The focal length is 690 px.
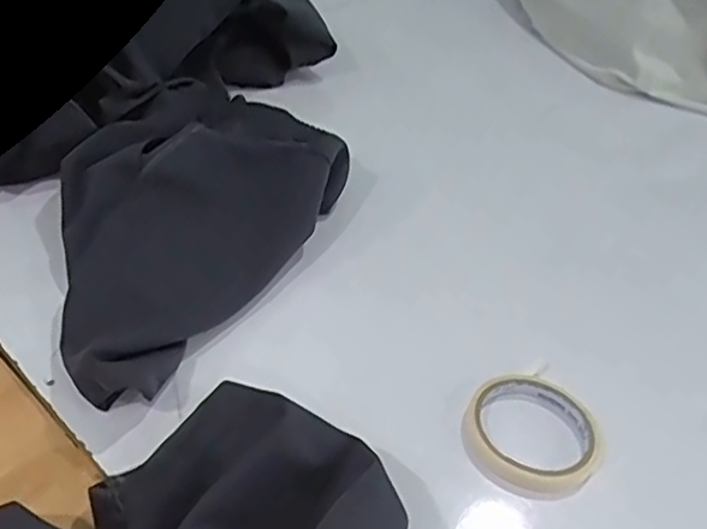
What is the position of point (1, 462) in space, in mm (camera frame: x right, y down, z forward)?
(-231, 130, 457)

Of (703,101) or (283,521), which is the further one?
(703,101)

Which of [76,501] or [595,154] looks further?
[595,154]

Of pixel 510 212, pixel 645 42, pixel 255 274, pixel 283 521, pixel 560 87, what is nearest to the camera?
pixel 283 521

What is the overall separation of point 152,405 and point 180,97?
343 mm

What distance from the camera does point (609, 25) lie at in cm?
101.6

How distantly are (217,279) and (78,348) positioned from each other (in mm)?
116

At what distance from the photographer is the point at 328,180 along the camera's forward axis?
0.640m

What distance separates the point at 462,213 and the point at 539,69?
41.9 centimetres

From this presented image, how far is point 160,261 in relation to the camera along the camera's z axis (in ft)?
1.789

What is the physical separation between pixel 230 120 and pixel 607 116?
606 millimetres

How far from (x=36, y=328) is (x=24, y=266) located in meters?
0.079

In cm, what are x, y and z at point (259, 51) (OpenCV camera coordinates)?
(-11.4, -25.7, 83.7)

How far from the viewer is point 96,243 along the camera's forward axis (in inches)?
21.86

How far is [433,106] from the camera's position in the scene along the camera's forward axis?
1.408 meters

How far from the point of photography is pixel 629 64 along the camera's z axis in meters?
0.955

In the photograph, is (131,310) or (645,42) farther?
(645,42)

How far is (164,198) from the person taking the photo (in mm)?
572

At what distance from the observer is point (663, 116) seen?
960 millimetres

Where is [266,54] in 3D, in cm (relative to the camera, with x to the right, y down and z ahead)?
(-10.5, -25.4, 84.1)

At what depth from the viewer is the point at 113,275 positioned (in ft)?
1.760

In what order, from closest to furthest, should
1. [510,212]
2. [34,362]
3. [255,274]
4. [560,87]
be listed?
1. [34,362]
2. [255,274]
3. [560,87]
4. [510,212]

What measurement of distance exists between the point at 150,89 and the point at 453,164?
79.7 centimetres
